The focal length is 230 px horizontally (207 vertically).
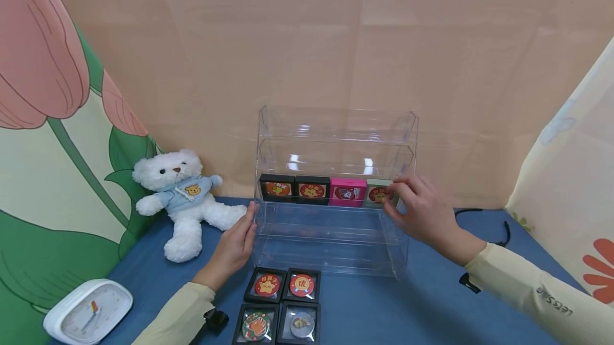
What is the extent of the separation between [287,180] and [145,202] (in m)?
0.339

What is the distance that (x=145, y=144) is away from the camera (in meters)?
0.590

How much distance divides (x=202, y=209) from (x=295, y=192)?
0.285 m

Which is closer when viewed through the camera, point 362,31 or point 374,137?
point 362,31

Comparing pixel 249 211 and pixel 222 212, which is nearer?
pixel 249 211

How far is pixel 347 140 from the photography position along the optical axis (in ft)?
1.805

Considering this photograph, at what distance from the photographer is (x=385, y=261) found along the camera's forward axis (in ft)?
1.720

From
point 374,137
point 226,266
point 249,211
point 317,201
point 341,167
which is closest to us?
point 226,266

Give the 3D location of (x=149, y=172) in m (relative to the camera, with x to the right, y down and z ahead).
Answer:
(-0.389, 0.002, 0.547)

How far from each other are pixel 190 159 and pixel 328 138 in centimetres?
36.6

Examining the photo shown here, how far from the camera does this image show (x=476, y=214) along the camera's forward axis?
0.658 meters

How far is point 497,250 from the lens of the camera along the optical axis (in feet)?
0.975

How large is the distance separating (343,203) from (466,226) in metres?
0.377

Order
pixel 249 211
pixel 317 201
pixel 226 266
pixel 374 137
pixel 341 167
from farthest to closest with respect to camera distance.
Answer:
pixel 341 167 > pixel 374 137 > pixel 317 201 > pixel 249 211 > pixel 226 266

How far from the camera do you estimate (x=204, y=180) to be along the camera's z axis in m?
0.620

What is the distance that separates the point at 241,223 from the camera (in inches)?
16.80

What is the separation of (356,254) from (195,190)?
43.8 cm

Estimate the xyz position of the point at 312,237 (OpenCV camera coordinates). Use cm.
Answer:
(0.4, 18.3, 57.6)

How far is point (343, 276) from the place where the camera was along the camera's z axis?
49.4 cm

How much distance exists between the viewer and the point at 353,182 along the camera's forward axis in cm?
44.0

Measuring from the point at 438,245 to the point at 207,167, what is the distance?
0.624 m

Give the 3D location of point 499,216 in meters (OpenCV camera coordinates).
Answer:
(0.552, 0.143, 0.665)

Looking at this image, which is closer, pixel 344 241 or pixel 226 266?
pixel 226 266
